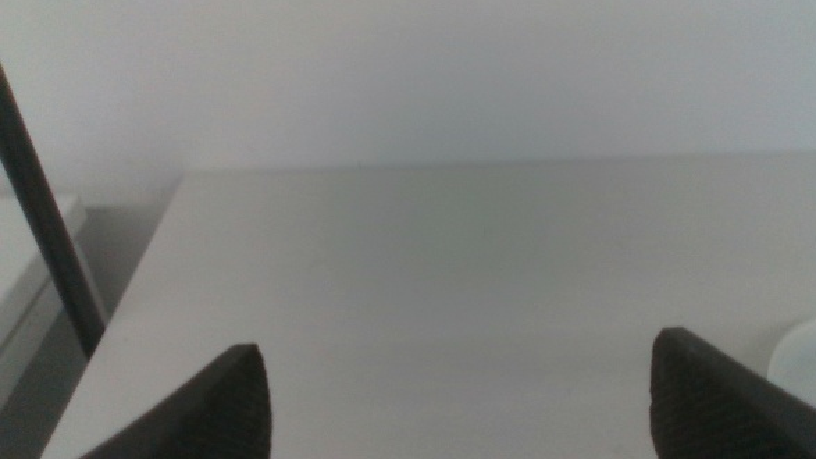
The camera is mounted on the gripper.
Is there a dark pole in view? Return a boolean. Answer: True
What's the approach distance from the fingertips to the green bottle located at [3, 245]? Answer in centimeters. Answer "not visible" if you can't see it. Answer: not visible
